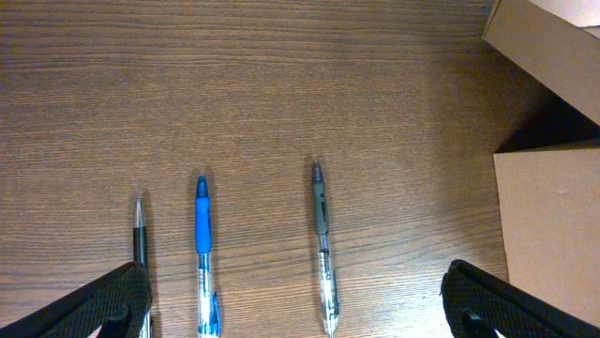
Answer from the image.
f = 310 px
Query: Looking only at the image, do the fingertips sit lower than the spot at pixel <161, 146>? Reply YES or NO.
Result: YES.
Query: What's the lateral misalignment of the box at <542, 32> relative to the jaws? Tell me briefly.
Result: About 160 millimetres to the right.
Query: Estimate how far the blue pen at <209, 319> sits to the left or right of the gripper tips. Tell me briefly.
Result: About 69 millimetres to the left, I think.
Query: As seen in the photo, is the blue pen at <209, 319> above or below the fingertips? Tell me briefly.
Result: The blue pen at <209, 319> appears below the fingertips in the photo.
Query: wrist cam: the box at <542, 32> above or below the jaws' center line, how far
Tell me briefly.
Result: 66 millimetres up.
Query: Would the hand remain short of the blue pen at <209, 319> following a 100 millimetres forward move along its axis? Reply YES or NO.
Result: NO
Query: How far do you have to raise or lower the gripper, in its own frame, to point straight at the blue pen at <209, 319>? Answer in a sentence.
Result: Nudge it 131 millimetres down.
